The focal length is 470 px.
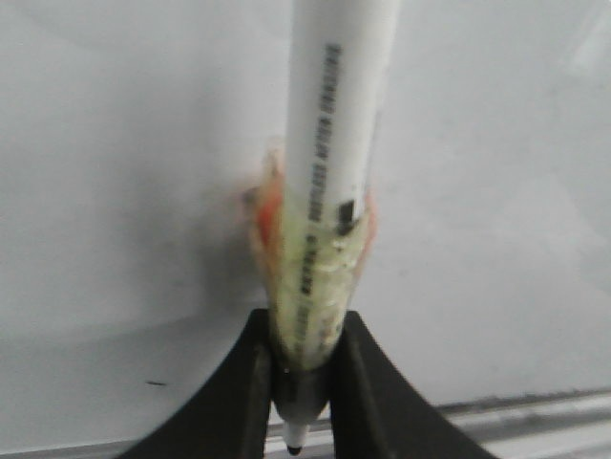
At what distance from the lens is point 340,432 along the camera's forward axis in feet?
0.313

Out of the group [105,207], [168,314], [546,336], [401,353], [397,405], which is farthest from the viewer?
[546,336]

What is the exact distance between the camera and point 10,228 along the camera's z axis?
9.3cm

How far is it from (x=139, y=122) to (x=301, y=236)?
4.2 cm

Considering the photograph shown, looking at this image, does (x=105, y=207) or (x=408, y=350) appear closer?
(x=105, y=207)

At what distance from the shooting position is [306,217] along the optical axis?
0.069 meters

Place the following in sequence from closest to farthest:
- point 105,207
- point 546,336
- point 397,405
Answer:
point 397,405, point 105,207, point 546,336

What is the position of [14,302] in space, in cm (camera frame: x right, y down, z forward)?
(-6.2, 2.0, 10.1)

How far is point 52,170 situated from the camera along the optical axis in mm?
90

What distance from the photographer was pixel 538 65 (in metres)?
0.108

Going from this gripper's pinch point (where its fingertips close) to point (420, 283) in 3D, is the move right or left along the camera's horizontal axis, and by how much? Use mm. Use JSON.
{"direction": "right", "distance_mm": 33}

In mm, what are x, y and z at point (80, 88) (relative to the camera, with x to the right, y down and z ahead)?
(-40, -22, 84)

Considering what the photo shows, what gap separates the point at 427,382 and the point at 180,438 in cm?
12.5

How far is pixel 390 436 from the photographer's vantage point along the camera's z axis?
0.218 feet

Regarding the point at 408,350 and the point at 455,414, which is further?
the point at 455,414

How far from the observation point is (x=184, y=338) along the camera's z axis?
4.88 inches

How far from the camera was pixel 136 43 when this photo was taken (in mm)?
83

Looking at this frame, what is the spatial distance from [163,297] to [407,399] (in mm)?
64

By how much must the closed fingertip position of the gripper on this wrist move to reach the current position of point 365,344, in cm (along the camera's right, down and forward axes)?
(1.2, -0.6, -2.1)

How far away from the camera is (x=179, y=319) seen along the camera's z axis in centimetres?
12.0

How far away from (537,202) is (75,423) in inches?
5.45

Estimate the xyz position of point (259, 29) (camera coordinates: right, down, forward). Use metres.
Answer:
(-0.009, -0.034, 0.089)

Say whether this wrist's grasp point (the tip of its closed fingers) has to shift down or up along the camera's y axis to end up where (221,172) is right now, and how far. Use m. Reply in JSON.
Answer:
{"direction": "up", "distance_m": 0.041}

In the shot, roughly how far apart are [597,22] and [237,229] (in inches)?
3.70

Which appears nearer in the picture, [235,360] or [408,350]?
[235,360]

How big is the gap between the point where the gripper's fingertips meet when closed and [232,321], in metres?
0.022

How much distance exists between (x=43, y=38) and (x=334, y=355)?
78 mm
